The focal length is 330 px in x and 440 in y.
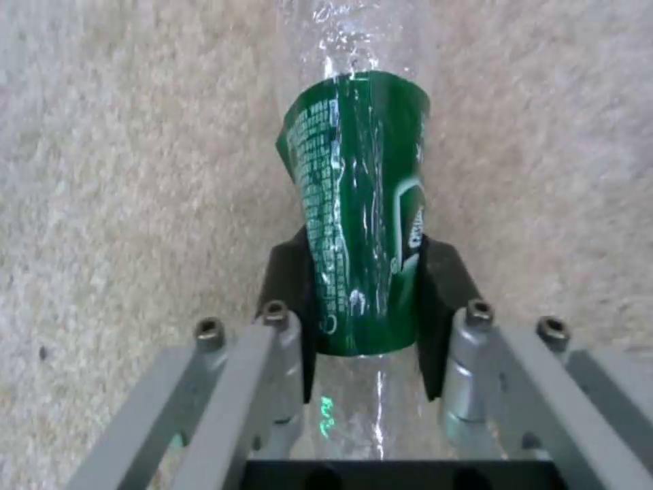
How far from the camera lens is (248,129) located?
0.159 m

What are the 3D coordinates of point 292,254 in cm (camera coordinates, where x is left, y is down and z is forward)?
(1.2, 0.2, 11.1)

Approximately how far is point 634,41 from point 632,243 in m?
0.070

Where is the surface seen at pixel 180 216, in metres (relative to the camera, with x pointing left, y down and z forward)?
(0.070, -0.011, 0.158)

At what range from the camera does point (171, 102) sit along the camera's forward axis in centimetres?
16.3

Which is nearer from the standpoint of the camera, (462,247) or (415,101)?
(415,101)

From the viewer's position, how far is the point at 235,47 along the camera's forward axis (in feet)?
0.536

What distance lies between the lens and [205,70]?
16.4cm

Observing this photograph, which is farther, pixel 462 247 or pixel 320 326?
pixel 462 247

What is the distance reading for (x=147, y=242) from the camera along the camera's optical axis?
0.517 ft

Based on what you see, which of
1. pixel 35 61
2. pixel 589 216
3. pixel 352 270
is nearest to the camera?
pixel 352 270

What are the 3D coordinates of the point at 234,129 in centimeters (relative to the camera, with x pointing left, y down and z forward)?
(4.5, -4.3, 16.0)

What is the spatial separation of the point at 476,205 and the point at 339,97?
0.271 ft

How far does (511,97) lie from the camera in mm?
152

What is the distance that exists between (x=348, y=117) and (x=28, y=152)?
0.563 feet

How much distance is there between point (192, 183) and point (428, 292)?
11.6 centimetres

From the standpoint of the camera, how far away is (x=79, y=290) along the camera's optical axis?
0.518 ft

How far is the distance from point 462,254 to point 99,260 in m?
0.171

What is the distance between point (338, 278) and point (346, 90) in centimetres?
4.3

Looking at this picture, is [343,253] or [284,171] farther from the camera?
[284,171]

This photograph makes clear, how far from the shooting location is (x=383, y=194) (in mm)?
101

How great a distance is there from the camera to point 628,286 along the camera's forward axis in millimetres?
141

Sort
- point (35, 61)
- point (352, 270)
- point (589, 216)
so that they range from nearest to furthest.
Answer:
point (352, 270)
point (589, 216)
point (35, 61)
